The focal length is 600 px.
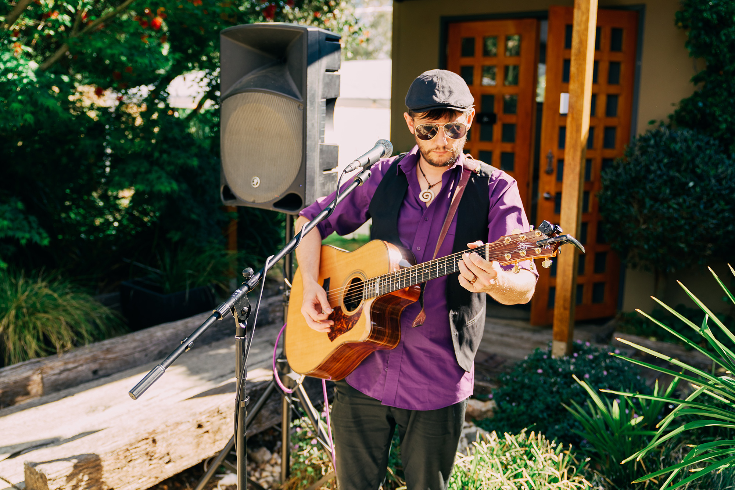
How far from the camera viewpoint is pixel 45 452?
91.0 inches

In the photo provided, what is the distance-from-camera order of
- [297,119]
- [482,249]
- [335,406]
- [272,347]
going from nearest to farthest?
1. [482,249]
2. [335,406]
3. [297,119]
4. [272,347]

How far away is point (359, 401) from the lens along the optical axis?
1.90 metres

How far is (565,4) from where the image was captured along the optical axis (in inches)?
177

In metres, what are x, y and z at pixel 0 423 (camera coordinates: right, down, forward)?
(-1.67, 0.81, 2.72)

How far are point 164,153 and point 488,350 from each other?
256cm

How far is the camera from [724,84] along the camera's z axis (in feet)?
13.1

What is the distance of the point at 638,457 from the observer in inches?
80.0

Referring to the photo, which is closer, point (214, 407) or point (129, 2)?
point (214, 407)

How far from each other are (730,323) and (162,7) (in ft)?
14.2

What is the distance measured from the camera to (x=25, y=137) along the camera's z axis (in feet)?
12.8

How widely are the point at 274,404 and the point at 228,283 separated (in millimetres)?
1658

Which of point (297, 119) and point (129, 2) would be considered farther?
point (129, 2)

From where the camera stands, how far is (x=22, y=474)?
2326 millimetres

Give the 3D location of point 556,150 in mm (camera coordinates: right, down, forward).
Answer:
(1386, -689, 4371)

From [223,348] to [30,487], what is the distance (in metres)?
1.47

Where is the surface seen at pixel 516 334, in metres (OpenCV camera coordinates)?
(1.10, 0.66, 4.40)

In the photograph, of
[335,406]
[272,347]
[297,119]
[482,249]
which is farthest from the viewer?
[272,347]

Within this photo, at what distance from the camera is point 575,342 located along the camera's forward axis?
3.45 meters

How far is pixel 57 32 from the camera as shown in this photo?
3750mm

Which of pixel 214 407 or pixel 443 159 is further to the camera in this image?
pixel 214 407

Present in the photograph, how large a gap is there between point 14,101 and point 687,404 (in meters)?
3.42

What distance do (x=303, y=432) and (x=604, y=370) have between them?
1556 mm
